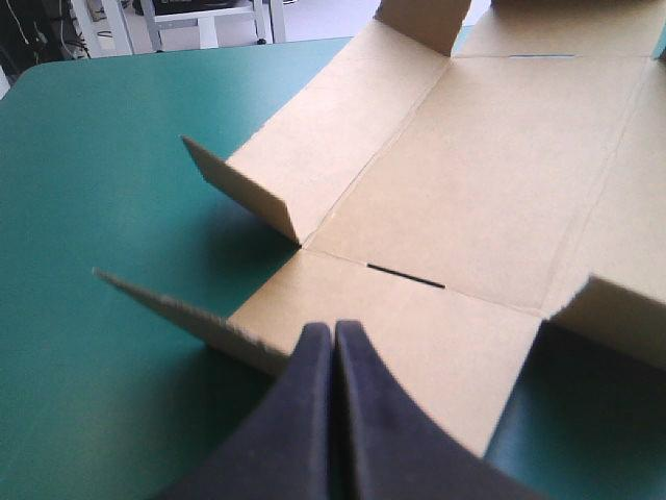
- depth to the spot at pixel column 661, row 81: 40.0 cm
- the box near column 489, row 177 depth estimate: 38.7 cm
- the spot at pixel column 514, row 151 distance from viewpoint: 39.6 cm
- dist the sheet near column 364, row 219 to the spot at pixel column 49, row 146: 33.6 cm
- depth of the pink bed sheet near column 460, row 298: not in this picture
